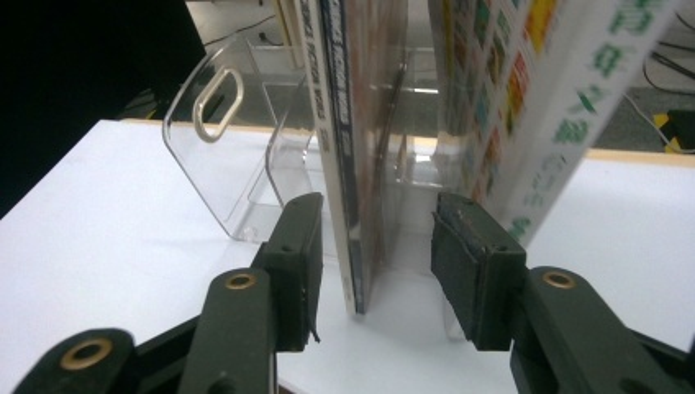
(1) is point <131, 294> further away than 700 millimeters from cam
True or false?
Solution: false
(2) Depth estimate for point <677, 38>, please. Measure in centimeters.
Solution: around 149.6 centimeters
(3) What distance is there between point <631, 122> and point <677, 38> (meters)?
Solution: around 0.610 meters
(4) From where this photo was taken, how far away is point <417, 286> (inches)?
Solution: around 11.7 inches
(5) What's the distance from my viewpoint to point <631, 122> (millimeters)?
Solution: around 1250 millimeters
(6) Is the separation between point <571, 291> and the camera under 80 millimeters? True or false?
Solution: true
